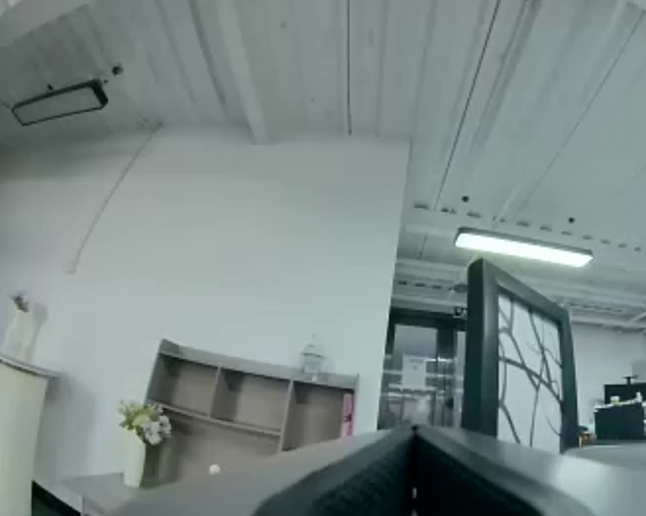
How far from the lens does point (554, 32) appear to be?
954 millimetres

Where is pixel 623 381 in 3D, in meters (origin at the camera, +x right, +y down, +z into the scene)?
(4.107, 1.759, 2.565)

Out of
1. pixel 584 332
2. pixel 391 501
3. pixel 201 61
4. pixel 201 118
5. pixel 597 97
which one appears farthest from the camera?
pixel 584 332

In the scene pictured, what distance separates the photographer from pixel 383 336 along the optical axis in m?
1.24

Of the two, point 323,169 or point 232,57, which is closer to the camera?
point 232,57

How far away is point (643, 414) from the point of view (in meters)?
1.07

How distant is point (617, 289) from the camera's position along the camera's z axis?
2.33 meters

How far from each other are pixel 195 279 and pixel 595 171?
2592mm

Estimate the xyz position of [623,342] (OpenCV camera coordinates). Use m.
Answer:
(4.360, 1.245, 2.828)

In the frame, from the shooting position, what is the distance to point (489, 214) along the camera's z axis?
217.8 centimetres

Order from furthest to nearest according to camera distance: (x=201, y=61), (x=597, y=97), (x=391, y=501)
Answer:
1. (x=201, y=61)
2. (x=597, y=97)
3. (x=391, y=501)

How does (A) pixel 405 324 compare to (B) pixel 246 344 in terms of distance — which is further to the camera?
(A) pixel 405 324

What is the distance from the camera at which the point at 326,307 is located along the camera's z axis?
1342mm

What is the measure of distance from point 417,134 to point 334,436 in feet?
5.78

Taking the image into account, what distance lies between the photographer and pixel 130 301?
1.50 meters

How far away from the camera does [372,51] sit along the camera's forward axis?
4.629 ft

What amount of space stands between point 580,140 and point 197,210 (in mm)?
2367

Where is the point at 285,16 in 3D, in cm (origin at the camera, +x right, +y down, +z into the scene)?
(-25.9, -125.0, 136.1)

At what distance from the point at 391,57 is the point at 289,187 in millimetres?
907

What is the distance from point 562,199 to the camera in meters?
1.77

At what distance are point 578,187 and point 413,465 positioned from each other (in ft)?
8.03

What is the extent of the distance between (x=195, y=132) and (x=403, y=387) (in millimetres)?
3273

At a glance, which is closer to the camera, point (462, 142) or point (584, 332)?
point (462, 142)
